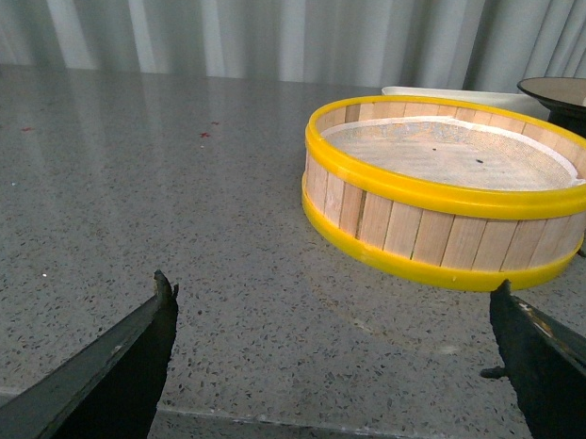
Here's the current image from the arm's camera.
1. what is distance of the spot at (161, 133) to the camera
45.4 centimetres
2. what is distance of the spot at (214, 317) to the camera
20.1 centimetres
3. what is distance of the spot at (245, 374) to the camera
17.2 centimetres
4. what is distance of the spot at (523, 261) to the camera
21.9 centimetres
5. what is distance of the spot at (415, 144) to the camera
37.0 centimetres
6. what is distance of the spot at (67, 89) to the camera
64.1 centimetres
